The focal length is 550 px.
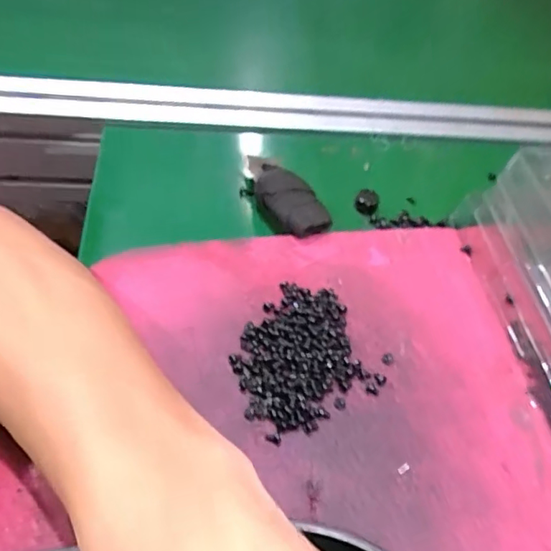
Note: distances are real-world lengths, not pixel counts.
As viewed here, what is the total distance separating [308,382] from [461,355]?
0.083m

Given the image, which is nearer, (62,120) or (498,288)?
(498,288)

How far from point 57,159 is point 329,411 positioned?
276 millimetres

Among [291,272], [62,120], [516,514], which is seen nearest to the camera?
[516,514]

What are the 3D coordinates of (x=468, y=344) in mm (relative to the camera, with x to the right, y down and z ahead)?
(98, 35, 278)

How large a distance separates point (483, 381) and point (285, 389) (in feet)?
0.326

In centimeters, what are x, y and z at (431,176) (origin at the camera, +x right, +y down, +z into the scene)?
(10.2, -6.5, 35.5)

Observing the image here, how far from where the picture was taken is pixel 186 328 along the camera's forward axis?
0.855 ft

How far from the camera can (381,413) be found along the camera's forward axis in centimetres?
24.9

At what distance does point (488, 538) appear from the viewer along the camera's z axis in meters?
0.221

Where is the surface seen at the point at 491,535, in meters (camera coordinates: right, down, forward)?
(0.088, 0.106, 0.222)

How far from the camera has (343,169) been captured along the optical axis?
0.358m

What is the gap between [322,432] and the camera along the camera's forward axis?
24.0 centimetres

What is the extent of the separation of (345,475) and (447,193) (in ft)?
0.644

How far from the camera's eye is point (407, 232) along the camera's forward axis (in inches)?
12.60

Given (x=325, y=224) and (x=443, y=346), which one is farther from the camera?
(x=325, y=224)

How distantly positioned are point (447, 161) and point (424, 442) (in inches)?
7.88

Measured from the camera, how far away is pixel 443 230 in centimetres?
32.8

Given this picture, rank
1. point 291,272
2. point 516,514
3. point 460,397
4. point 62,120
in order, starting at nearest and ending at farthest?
1. point 516,514
2. point 460,397
3. point 291,272
4. point 62,120

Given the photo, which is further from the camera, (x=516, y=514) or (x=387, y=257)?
(x=387, y=257)

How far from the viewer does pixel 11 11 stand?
417 millimetres

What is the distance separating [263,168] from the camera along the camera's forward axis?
12.82 inches

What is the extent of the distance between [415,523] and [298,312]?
0.106 metres
